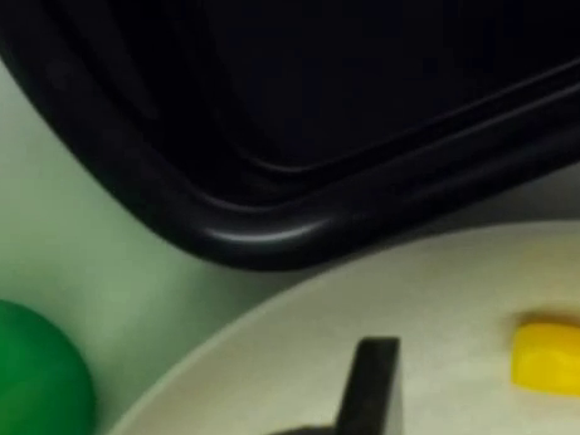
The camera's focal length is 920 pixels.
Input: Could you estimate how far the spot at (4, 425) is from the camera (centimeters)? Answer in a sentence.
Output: I'd say 19 cm.
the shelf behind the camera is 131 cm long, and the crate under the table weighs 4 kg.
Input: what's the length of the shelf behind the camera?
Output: the shelf behind the camera is 131 cm long.
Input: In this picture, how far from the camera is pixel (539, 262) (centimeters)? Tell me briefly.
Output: Close to 18 cm.
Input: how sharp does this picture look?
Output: a bit soft and blurry
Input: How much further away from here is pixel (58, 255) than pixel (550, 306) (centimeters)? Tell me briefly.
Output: Roughly 4 cm.
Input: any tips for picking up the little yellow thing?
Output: come down from above and close the gripper gently around its sides.
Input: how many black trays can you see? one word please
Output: one
